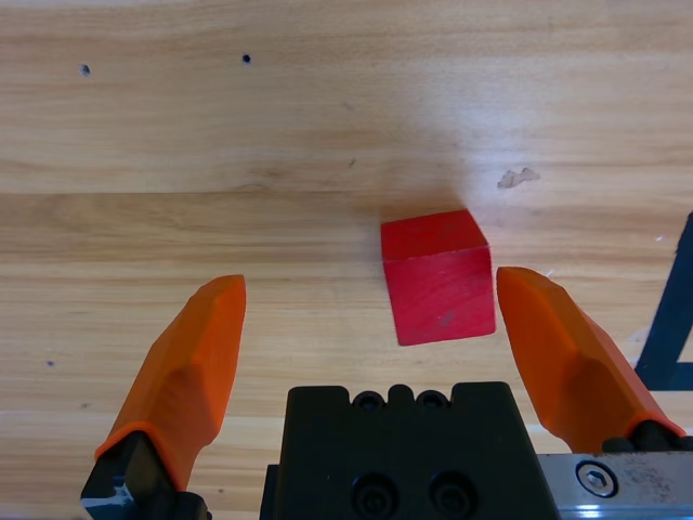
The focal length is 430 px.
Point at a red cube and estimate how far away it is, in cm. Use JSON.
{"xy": [436, 255], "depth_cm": 15.6}
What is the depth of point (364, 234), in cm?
19.8
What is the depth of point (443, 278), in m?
0.16
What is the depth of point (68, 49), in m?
0.17
